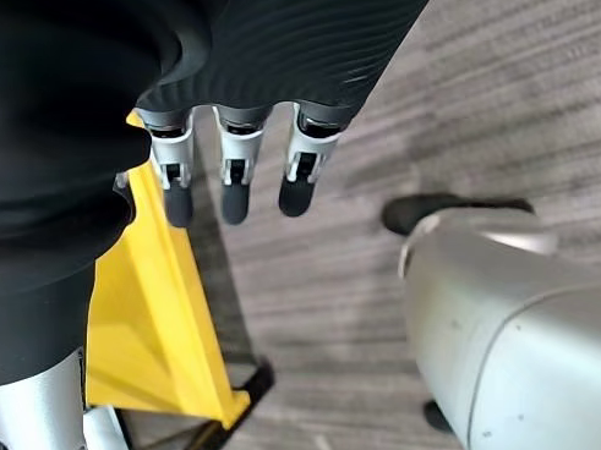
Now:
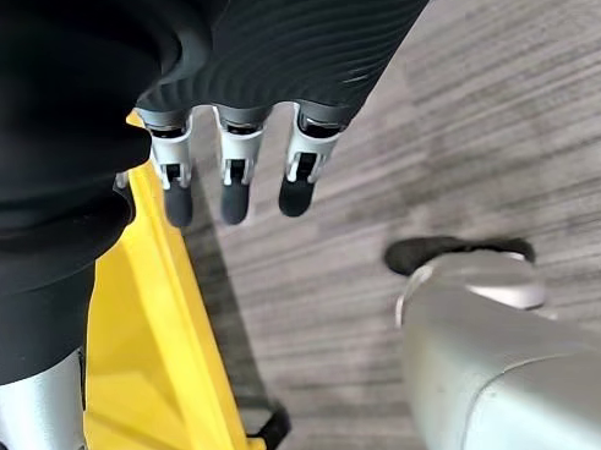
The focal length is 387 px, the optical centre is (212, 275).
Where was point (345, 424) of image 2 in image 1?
[329, 380]
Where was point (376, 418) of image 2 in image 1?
[359, 375]
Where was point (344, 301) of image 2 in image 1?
[337, 259]
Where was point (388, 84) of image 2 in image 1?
hidden
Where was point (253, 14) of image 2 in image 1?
on the gripper
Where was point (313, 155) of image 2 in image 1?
on the gripper
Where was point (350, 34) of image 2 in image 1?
on the gripper
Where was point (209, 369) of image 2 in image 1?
[198, 323]
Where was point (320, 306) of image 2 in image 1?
[311, 263]
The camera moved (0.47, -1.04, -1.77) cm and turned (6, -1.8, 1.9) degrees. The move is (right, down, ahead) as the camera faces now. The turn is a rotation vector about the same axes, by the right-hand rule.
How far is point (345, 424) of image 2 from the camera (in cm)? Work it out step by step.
Same point in image 1: (329, 380)
Lens distortion: small
Corrected for the turn = (329, 380) rotated by (-6, 1.8, -1.9) degrees = (351, 422)
Shift in x = 351 − 345 = 6 px, too small to triangulate
Depth ≈ 68.3 cm
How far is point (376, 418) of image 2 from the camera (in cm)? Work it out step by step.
Same point in image 1: (359, 375)
Lens distortion: small
Corrected for the turn = (359, 375) rotated by (-6, 1.8, -1.9) degrees = (382, 416)
Shift in x = 382 − 376 = 6 px, too small to triangulate
Depth ≈ 64.9 cm
